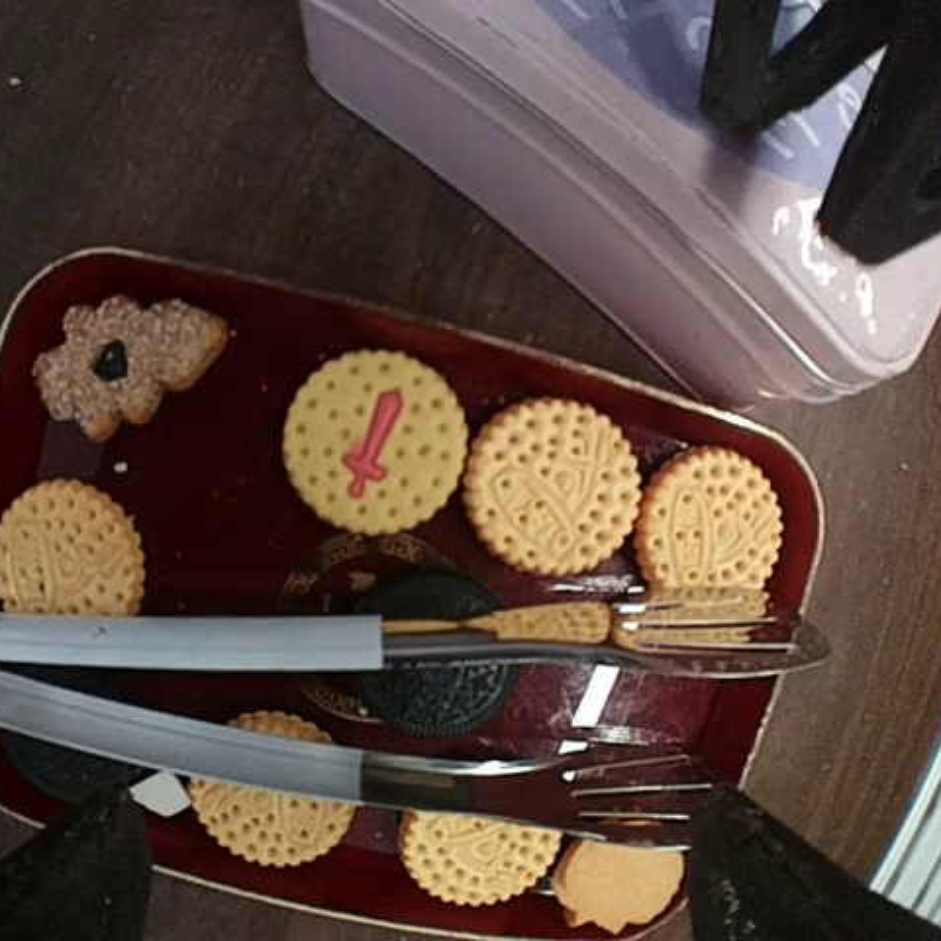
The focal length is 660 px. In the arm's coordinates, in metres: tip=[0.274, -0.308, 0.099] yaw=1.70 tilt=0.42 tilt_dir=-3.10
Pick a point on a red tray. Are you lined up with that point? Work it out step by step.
Red tray: pixel (234, 544)
Spot straight below the gripper: (406, 694)
Error right in the picture ≈ -0.046 m
Error up in the picture ≈ 0.038 m
Picture right, in the arm's axes = (cos(yaw), sin(yaw)) = (cos(1.70), sin(1.70)) = (-0.129, 0.992)
Picture up, in the arm's axes = (-sin(yaw), cos(yaw)) = (-0.992, -0.129)
Move = error right · picture right + error up · picture up = -0.046 · (-0.129, 0.992) + 0.038 · (-0.992, -0.129) = (-0.032, -0.051) m
Goal = tip + move = (0.274, -0.308) + (-0.032, -0.051) = (0.242, -0.359) m
Length of the move = √((-0.032)² + (-0.051)²) = 0.060 m
Lined up (within 0.02 m)? 0.060 ≥ 0.02, so no
